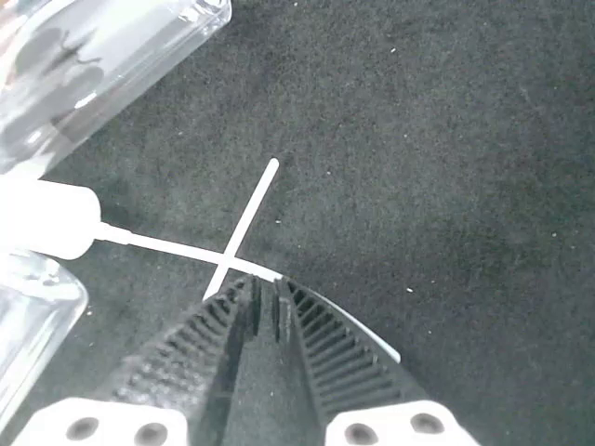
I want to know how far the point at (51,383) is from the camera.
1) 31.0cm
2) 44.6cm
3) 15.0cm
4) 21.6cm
3
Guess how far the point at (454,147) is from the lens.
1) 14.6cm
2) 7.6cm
1
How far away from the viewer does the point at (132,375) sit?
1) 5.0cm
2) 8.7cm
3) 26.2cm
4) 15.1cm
2
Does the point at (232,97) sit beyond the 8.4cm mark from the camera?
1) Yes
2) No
1
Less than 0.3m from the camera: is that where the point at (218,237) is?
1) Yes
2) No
1
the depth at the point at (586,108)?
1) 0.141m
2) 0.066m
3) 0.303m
1
